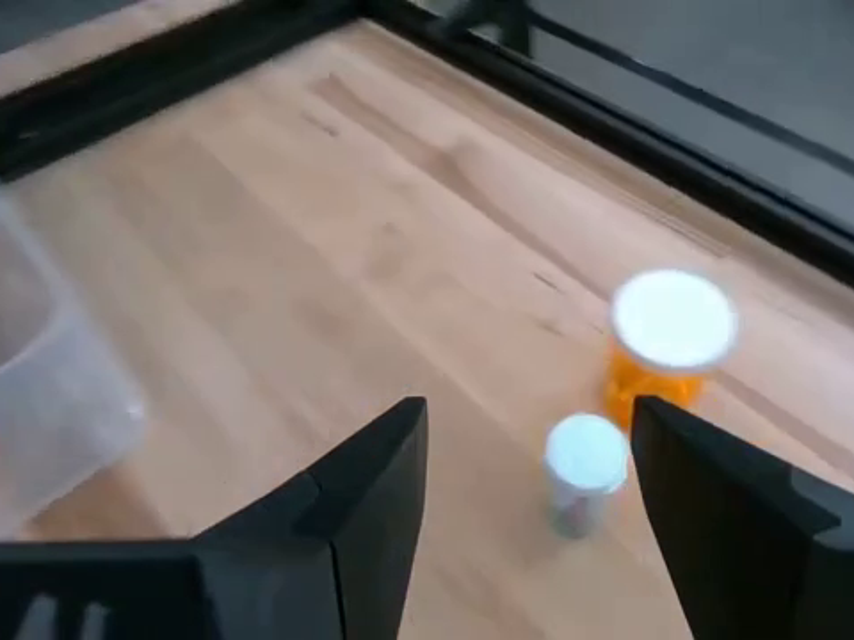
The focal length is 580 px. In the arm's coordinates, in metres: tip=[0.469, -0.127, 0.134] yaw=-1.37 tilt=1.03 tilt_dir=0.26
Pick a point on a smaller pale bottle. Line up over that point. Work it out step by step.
Smaller pale bottle: pixel (584, 466)
Going straight down, the gripper lands at: (543, 594)
Error right in the picture ~ 0.014 m
Error up in the picture ~ 0.026 m
Picture right, in the arm's axes = (cos(yaw), sin(yaw)) = (cos(-1.37), sin(-1.37)) = (0.199, -0.980)
Picture up, in the arm's axes = (-sin(yaw), cos(yaw)) = (0.980, 0.199)
Move = error right * picture right + error up * picture up = 0.014 * (0.199, -0.980) + 0.026 * (0.980, 0.199) = (0.028, -0.009) m
Target = tip + move = (0.469, -0.127) + (0.028, -0.009) = (0.497, -0.136) m
Distance to move = sqrt(0.028**2 + (-0.009)**2) = 0.029 m
Lined up before the move (within 0.02 m)? 0.029 >= 0.02, so no
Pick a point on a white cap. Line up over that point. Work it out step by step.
White cap: pixel (671, 338)
Going straight down, the gripper lands at: (543, 594)
Error right in the picture ~ 0.049 m
Error up in the picture ~ 0.071 m
Picture right, in the arm's axes = (cos(yaw), sin(yaw)) = (cos(-1.37), sin(-1.37)) = (0.199, -0.980)
Picture up, in the arm's axes = (-sin(yaw), cos(yaw)) = (0.980, 0.199)
Move = error right * picture right + error up * picture up = 0.049 * (0.199, -0.980) + 0.071 * (0.980, 0.199) = (0.079, -0.034) m
Target = tip + move = (0.469, -0.127) + (0.079, -0.034) = (0.548, -0.161) m
Distance to move = sqrt(0.079**2 + (-0.034)**2) = 0.086 m
Lined up before the move (within 0.02 m)? 0.086 >= 0.02, so no
